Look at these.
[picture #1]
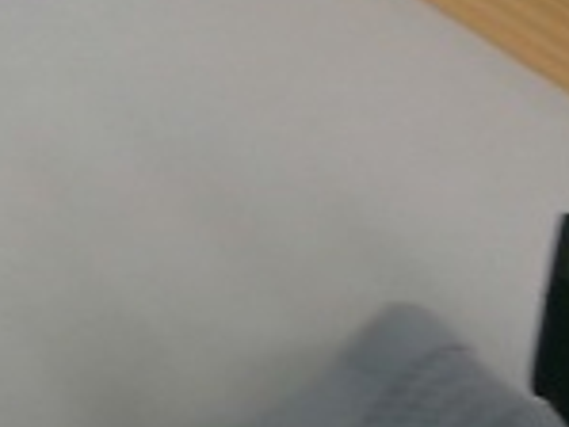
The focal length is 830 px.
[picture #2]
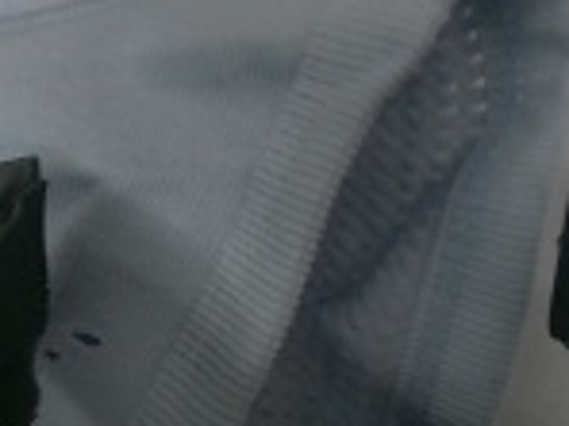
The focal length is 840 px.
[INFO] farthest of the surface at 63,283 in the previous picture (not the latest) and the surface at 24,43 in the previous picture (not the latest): The surface at 24,43 in the previous picture (not the latest).
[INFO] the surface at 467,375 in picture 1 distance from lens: 158 mm.
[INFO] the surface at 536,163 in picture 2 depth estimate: 128 mm.
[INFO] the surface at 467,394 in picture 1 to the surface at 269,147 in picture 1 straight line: 98 mm.
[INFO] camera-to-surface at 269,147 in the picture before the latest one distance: 230 mm.
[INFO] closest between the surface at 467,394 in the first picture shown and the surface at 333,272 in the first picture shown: The surface at 467,394 in the first picture shown.
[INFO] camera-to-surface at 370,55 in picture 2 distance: 104 mm.
